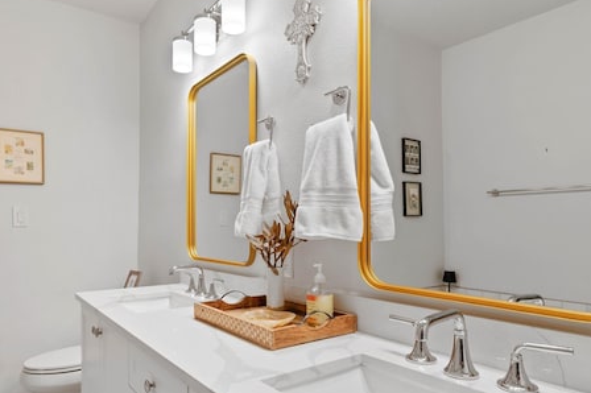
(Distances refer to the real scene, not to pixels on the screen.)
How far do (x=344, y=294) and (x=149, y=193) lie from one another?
169 cm

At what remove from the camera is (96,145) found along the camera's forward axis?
8.36 ft

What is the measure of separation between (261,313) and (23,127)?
6.30ft

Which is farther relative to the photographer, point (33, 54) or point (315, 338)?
point (33, 54)

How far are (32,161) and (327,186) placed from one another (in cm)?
194

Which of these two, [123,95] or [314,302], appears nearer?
[314,302]

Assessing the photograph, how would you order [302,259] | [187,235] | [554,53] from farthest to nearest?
[187,235], [302,259], [554,53]

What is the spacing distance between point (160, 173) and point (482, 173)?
1858mm

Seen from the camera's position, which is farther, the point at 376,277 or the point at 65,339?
the point at 65,339

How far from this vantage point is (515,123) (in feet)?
3.11

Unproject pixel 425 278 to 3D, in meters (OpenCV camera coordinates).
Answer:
(0.32, 0.21, 1.08)

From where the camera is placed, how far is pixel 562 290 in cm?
85

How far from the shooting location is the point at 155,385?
1.01 m

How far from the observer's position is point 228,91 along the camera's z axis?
182 centimetres

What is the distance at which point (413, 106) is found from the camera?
1163mm

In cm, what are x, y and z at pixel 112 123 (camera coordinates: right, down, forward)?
(-118, -47, 262)

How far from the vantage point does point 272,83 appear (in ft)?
5.19

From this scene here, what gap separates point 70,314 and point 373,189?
209cm

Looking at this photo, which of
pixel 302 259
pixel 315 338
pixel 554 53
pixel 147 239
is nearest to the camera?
pixel 554 53

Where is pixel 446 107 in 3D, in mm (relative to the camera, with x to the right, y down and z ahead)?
(364, -215, 1088)

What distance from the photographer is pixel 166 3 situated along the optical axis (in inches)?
94.4

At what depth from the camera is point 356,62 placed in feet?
4.13

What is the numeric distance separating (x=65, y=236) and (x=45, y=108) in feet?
2.51
